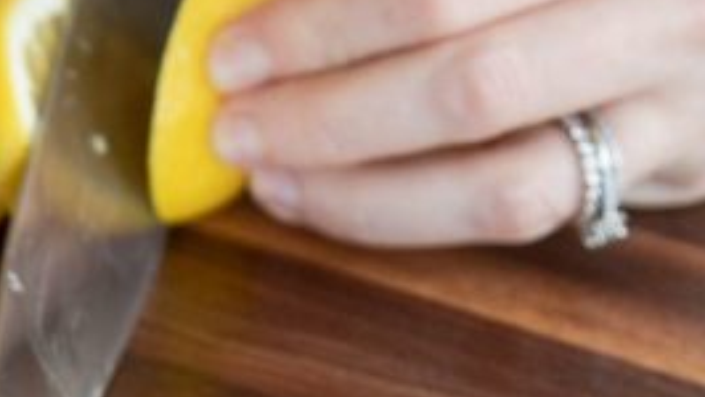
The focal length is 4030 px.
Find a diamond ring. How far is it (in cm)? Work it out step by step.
Pixel: (597, 178)
Opposite edges: (587, 109), (608, 244)
Apparent size = sqrt((608 - 587)^2 + (244 - 109)^2) = 137 px
Real size ≈ 2.4 cm
Depth = focal length * real size / apparent size = 4030 * 2.4 / 137 = 70.6 cm
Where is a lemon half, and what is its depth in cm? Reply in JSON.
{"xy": [192, 86], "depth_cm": 69.7}
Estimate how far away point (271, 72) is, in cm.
70.1
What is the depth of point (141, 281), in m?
0.699
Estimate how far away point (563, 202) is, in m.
0.697
